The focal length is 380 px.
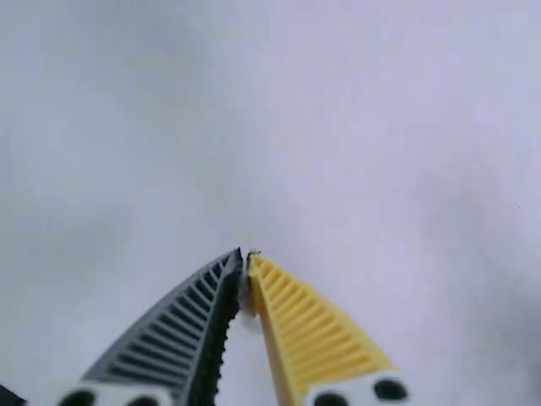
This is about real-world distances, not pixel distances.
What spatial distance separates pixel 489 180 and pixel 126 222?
0.626ft

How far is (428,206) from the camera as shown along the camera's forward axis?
7.78 inches

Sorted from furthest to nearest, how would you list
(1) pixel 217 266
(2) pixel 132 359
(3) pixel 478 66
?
(3) pixel 478 66, (1) pixel 217 266, (2) pixel 132 359

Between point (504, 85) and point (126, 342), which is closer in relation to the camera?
point (126, 342)

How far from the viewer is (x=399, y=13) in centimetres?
18.4

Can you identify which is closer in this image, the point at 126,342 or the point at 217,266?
the point at 126,342

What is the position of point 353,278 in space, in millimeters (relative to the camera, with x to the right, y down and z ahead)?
(49, 43, 210)

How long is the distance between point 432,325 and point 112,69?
0.217 meters

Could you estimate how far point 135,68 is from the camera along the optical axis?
0.193 meters

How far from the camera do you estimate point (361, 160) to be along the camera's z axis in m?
0.195

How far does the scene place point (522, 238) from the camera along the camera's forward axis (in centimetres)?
19.7

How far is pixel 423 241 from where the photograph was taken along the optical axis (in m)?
0.202

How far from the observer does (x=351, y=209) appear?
0.201 m

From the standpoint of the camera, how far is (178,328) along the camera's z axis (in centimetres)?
9.4

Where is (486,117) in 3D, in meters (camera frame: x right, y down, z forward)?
(0.110, -0.041, 0.189)

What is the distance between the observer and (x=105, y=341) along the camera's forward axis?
0.230m

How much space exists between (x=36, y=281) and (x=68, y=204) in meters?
0.053

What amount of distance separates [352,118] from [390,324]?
0.378 ft

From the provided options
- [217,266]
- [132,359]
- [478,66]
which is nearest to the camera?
[132,359]

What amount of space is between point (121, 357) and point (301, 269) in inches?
5.39

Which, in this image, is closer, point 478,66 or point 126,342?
point 126,342

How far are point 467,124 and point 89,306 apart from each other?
229mm

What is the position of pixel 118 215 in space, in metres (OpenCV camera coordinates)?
(-0.080, 0.008, 0.211)
